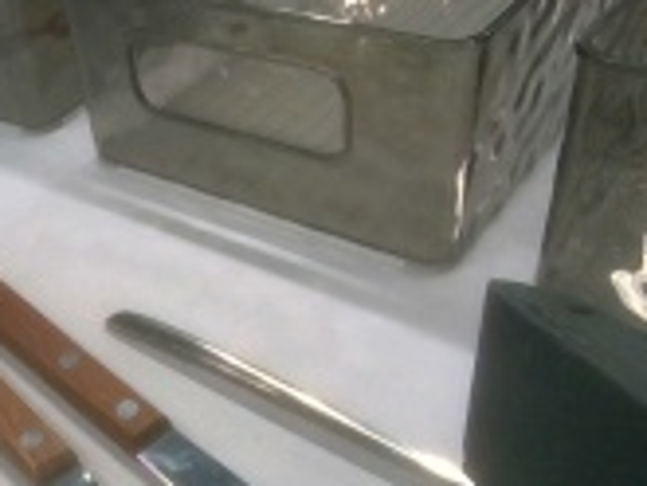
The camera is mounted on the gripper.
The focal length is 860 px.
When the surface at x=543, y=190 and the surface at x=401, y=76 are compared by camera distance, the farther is the surface at x=543, y=190.
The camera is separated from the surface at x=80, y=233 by 29.7 cm.
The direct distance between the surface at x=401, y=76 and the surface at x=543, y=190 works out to 9.1 cm.
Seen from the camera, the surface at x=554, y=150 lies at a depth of 32.8 cm.
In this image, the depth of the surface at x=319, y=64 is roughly 25.1 cm.
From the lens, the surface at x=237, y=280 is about 27.7 cm away.
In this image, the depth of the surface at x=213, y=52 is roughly 28.4 cm.
